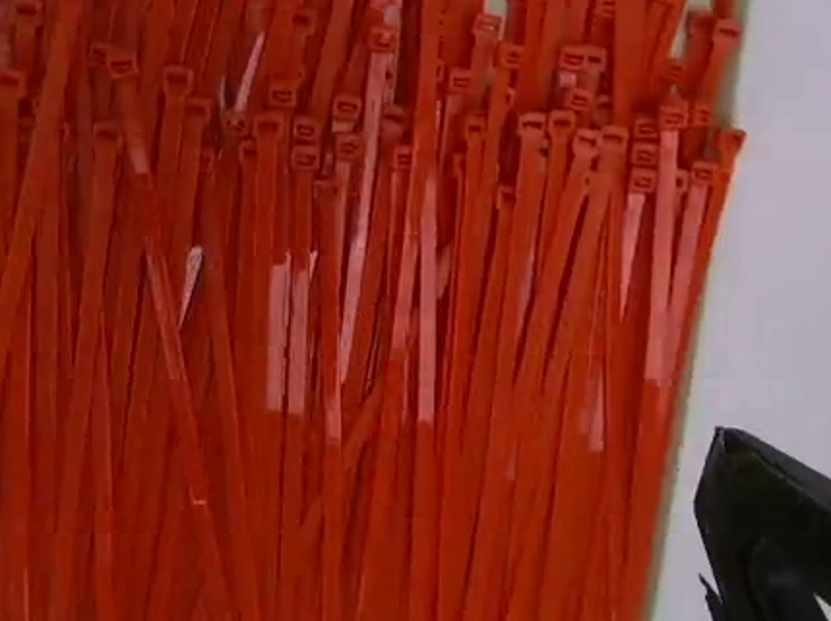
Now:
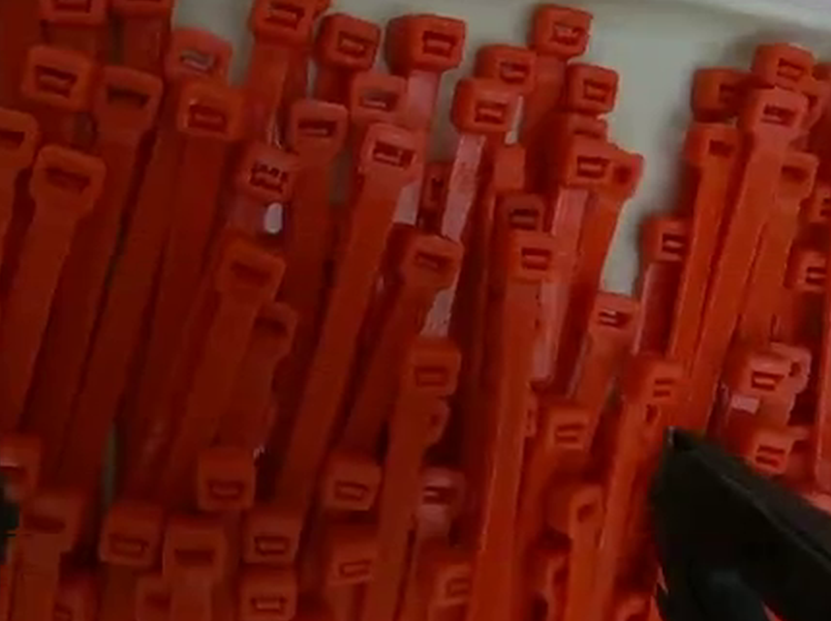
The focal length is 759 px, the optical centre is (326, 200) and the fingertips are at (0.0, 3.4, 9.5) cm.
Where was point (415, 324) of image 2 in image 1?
[377, 20]
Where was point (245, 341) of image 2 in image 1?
[289, 26]
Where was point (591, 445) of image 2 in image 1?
[483, 96]
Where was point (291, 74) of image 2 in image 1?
out of view
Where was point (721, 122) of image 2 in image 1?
out of view
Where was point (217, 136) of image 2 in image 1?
out of view
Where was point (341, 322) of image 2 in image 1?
[338, 17]
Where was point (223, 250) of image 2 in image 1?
out of view
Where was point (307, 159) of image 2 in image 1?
out of view
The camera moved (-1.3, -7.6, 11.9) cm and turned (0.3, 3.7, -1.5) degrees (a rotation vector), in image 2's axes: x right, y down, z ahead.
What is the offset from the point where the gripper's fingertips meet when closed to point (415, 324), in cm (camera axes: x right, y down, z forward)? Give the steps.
Match in image 1: (377, 20)
Lens distortion: small
Corrected for the turn = (377, 20) rotated by (-0.3, -3.7, 1.5) degrees = (333, 25)
Disparity in y = 25 − 324 = -299 px
Pixels from centre = 25 − 200 = -175 px
Depth = (focal length × move down − pixels from centre × move ahead) / disparity = (759 × (-7.6) − (-175) × 11.9) / (-299) = (-5768.4 − (-2082.5)) / (-299) = -3685.9 / (-299) = 12.3 cm
Right of the camera = (x − centre x) × depth / focal length = (415 − 326) × 12.3 / 759 = 1.4 cm
Down from the camera = (y − centre y) × depth / focal length = (324 − 200) × 12.3 / 759 = 2.0 cm
From the fingertips = (right, down, depth) − fingertips = (1.4, 2.0, 12.3) − (0.0, 3.4, 9.5) = (1.4, -1.4, 2.8) cm
If I closed now, would that point be between the fingertips? no
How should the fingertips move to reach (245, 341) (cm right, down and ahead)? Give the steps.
Match in image 1: (289, 26)
Lens distortion: small
Corrected for the turn = (289, 26) rotated by (-0.3, -3.7, 1.5) degrees = (244, 28)
Disparity in y = 28 − 341 = -313 px
Pixels from centre = 28 − 200 = -172 px
Depth = (focal length × move down − pixels from centre × move ahead) / disparity = (759 × (-7.6) − (-172) × 11.9) / (-313) = (-5768.4 − (-2046.8)) / (-313) = -3721.6 / (-313) = 11.9 cm
Right of the camera = (x − centre x) × depth / focal length = (245 − 326) × 11.9 / 759 = -1.3 cm
Down from the camera = (y − centre y) × depth / focal length = (341 − 200) × 11.9 / 759 = 2.2 cm
From the fingertips = (right, down, depth) − fingertips = (-1.3, 2.2, 11.9) − (0.0, 3.4, 9.5) = (-1.3, -1.2, 2.4) cm
If I closed now, would that point be between the fingertips? no
